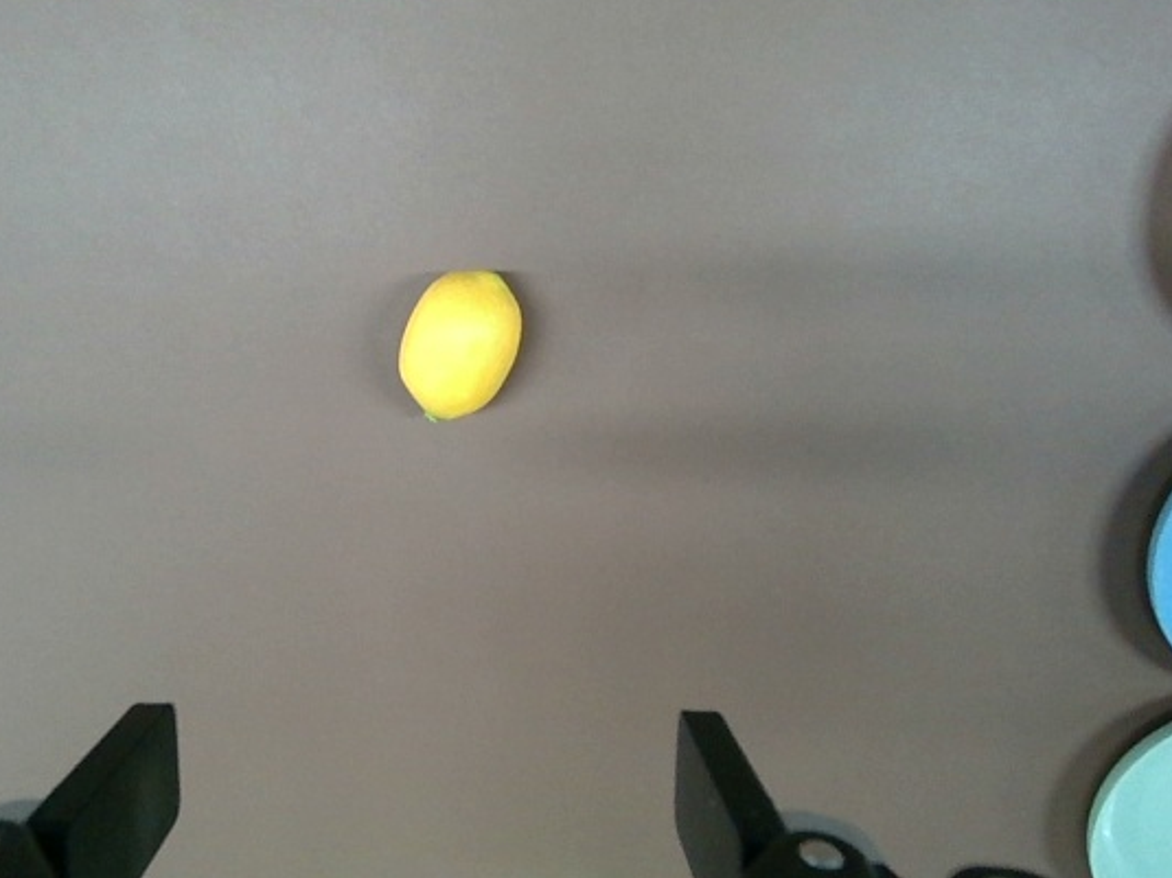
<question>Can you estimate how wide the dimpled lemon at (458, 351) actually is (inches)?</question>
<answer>about 2.5 inches</answer>
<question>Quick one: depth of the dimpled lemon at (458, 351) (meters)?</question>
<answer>about 0.449 meters</answer>
